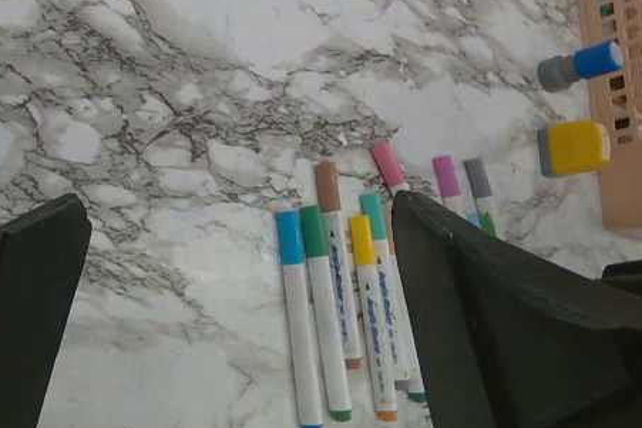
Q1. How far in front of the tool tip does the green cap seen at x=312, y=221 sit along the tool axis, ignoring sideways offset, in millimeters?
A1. 92 millimeters

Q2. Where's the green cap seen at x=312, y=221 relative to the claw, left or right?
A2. right

